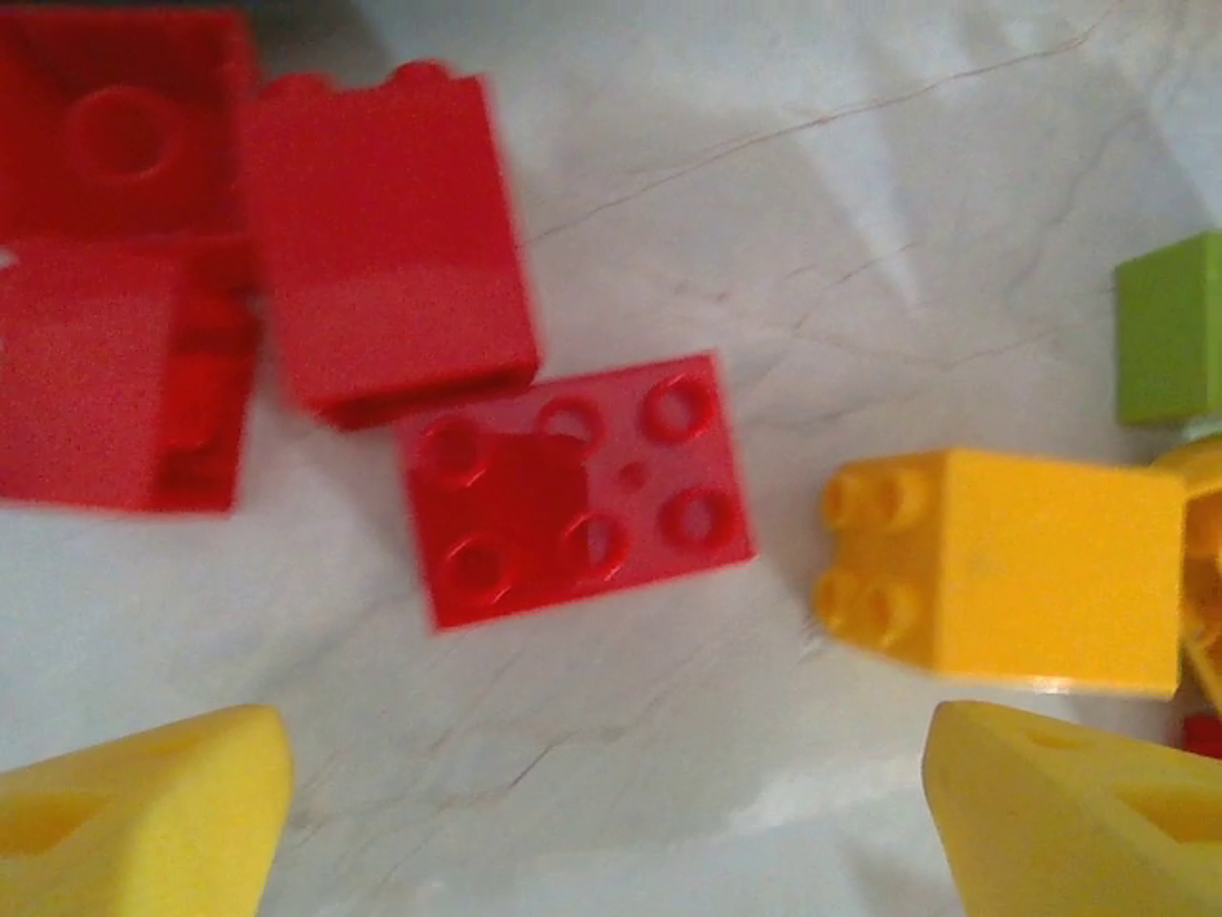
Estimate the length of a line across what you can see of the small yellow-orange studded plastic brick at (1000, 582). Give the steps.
Physical size ≈ 3.0 cm
Edges: (990, 678), (1014, 456)
Size in the image = sqrt((1014 - 990)^2 + (678 - 456)^2) = 223 px
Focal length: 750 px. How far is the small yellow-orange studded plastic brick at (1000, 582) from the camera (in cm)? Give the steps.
Depth = focal length * physical size / size in the image = 750 * 3.0 / 223 = 10.1 cm
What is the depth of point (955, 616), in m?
0.100
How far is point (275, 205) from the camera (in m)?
0.089
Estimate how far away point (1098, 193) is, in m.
0.145
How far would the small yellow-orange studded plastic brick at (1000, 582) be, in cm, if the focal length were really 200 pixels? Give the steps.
Depth = focal length * physical size / size in the image = 200 * 3.0 / 223 = 2.7 cm
